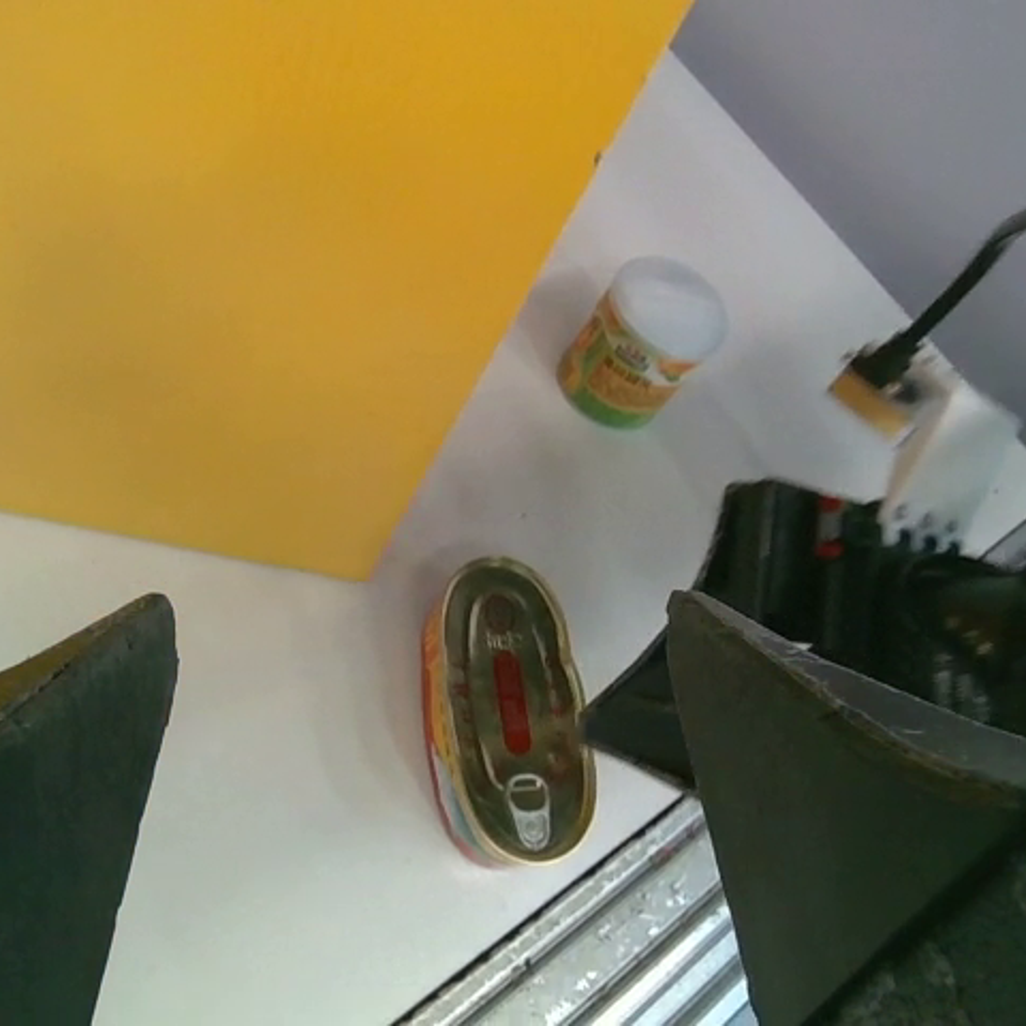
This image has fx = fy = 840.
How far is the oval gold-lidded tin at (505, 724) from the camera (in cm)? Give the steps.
Real span ≈ 14.4 cm
Edges: (480, 560), (526, 862)
Span in the image = sqrt((526 - 480)^2 + (862 - 560)^2) = 305 px
Depth = focal length * real span / span in the image = 840 * 14.4 / 305 = 39.7 cm
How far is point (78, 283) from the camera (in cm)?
26.0
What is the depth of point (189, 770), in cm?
37.9
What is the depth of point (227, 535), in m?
0.406
